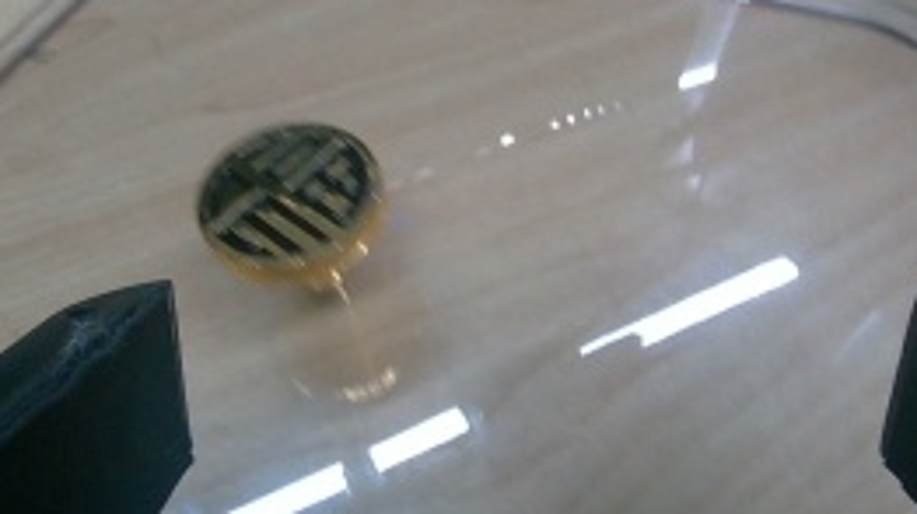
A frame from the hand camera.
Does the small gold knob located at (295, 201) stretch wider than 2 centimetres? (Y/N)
Y
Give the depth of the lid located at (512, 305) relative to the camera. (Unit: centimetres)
15.6
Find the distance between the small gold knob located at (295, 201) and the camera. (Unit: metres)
0.131
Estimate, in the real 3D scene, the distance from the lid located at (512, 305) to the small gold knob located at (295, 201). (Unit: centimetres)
5.0
